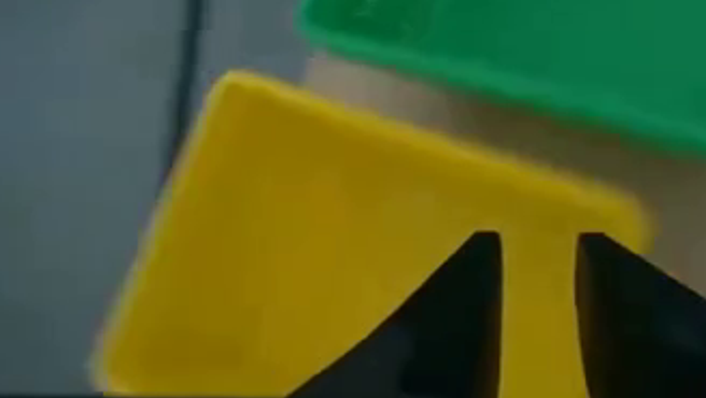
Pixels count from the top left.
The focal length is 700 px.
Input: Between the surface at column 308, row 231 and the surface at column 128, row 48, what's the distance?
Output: 1824 mm
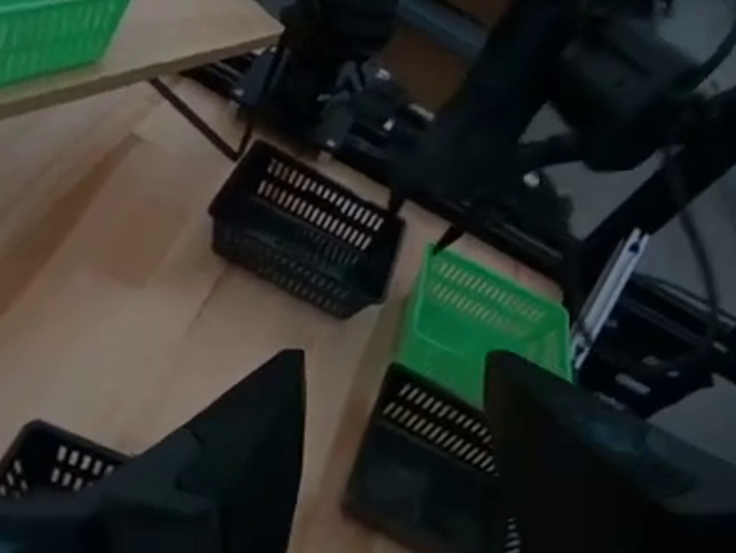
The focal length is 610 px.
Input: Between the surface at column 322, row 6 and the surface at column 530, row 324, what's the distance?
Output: 352 mm
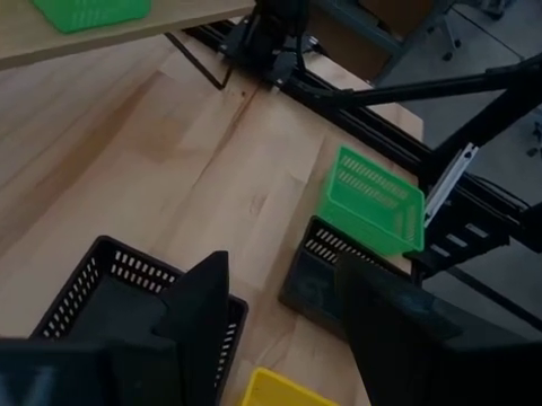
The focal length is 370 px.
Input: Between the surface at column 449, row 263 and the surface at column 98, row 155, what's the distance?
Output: 722 mm
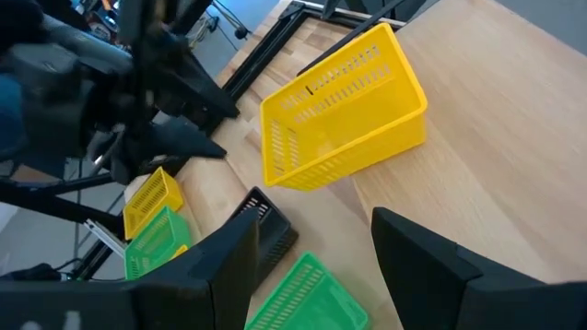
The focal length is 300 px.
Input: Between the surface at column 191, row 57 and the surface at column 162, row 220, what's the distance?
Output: 496 mm
